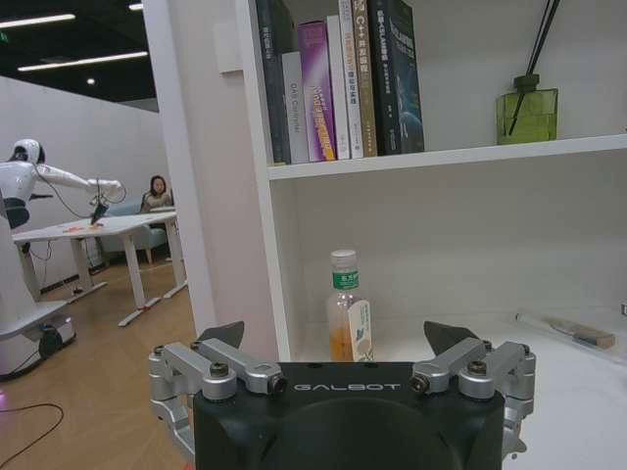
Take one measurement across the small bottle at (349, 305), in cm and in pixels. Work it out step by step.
True span: about 6.6 cm
Edges: (327, 307), (369, 304)
Apparent span = sqrt((369 - 327)^2 + (307 - 304)^2) = 42 px
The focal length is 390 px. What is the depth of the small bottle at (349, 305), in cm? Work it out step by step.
Depth = focal length * true span / apparent span = 390 * 6.6 / 42 = 61.3 cm
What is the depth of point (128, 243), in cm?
281.0
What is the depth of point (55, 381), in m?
2.248
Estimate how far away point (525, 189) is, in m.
0.751
